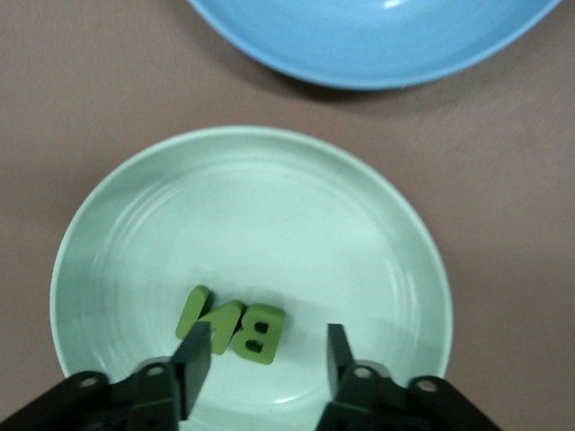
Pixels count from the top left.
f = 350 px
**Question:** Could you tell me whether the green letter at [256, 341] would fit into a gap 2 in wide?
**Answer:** Yep.

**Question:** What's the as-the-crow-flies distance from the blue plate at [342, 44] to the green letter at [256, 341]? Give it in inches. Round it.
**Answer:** 6 in.

